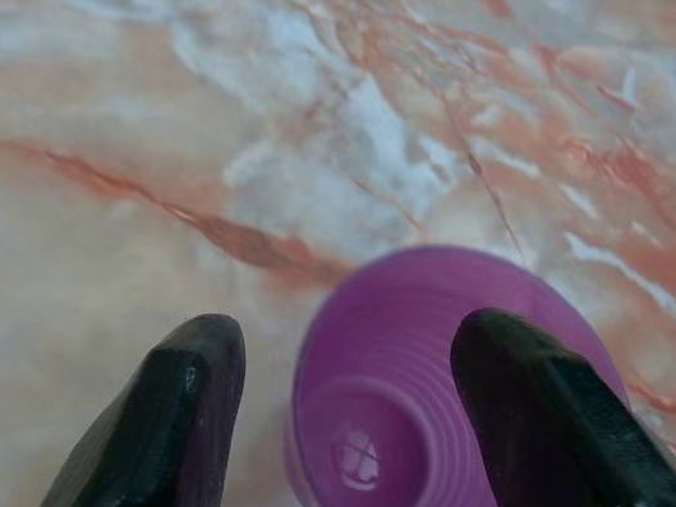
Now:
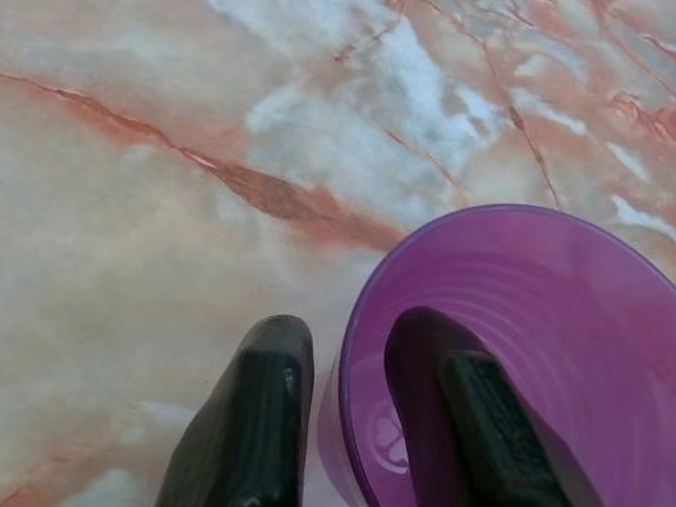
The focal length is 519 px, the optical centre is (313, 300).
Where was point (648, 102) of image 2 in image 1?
[596, 145]
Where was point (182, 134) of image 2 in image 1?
[163, 190]
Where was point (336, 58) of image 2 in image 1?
[306, 113]
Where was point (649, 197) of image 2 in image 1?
[600, 233]
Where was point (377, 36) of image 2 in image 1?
[344, 92]
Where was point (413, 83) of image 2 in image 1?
[378, 135]
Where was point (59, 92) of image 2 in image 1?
[48, 154]
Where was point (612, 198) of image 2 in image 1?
[566, 235]
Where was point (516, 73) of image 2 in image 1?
[474, 122]
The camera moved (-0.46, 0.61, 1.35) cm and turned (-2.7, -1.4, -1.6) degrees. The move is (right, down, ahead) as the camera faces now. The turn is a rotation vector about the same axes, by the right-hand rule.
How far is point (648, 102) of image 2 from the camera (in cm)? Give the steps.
Match in image 1: (596, 145)
Lens distortion: small
With the camera's turn undone = (596, 145) rotated by (2.7, 1.4, 1.6) degrees = (622, 124)
Shift in x = 622 − 648 = -26 px
Pixels from centre = 622 − 313 = 309 px
Depth = (focal length × move right − pixels from centre × move ahead) ÷ shift = (519 × (-0.46) − 309 × 1.35) ÷ (-26) = (-238.74 − 417.15) ÷ (-26) = -655.89 ÷ (-26) = 25.2 cm
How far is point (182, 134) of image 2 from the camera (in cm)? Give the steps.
Match in image 1: (163, 190)
Lens distortion: small
With the camera's turn undone = (163, 190) rotated by (2.7, 1.4, 1.6) degrees = (179, 161)
Shift in y = 161 − 134 = 27 px
Pixels from centre = 161 − 300 = -139 px
Depth = (focal length × move down − pixels from centre × move ahead) ÷ shift = (519 × 0.61 − (-139) × 1.35) ÷ 27 = (316.59 − (-187.65)) ÷ 27 = 504.24 ÷ 27 = 18.7 cm
